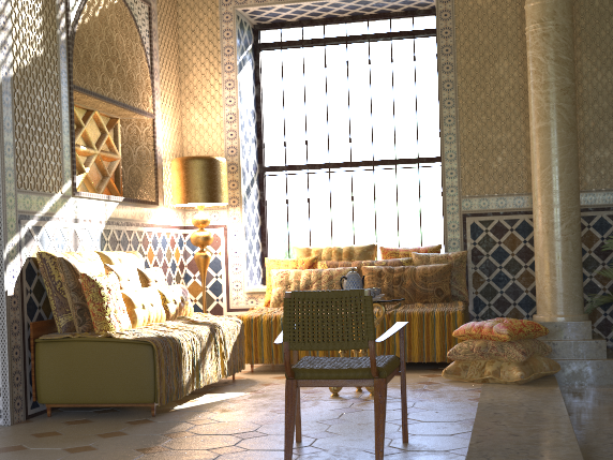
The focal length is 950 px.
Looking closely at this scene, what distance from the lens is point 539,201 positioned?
11708 mm

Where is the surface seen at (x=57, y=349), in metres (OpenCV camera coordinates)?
(-2.35, 1.12, 8.93)

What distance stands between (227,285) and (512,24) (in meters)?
5.27

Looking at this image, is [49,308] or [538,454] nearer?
[538,454]

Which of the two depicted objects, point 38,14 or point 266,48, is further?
point 266,48

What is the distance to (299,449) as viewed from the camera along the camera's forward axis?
7.06 m

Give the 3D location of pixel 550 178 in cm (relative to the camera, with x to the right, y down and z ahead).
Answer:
(298, -63, 1161)

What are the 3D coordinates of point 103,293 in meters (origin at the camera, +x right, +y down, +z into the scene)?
(-1.94, 0.61, 9.09)

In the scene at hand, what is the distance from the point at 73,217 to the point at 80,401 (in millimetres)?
2169

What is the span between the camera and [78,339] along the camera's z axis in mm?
8893

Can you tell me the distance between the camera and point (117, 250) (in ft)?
36.7

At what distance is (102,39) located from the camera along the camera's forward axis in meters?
11.0

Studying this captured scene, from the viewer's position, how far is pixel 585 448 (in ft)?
24.8

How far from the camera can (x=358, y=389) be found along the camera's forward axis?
9.96 m

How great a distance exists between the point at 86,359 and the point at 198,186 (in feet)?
13.0

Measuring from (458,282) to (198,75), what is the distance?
15.5 feet

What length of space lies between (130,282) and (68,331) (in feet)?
3.61

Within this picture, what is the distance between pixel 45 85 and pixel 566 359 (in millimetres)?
6674

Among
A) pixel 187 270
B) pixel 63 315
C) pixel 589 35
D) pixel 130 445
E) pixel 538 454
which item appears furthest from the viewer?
pixel 187 270

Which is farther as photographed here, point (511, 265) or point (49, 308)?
point (511, 265)

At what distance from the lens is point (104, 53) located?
1108cm

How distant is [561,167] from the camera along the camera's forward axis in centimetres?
1158

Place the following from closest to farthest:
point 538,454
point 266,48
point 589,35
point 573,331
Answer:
1. point 538,454
2. point 573,331
3. point 589,35
4. point 266,48
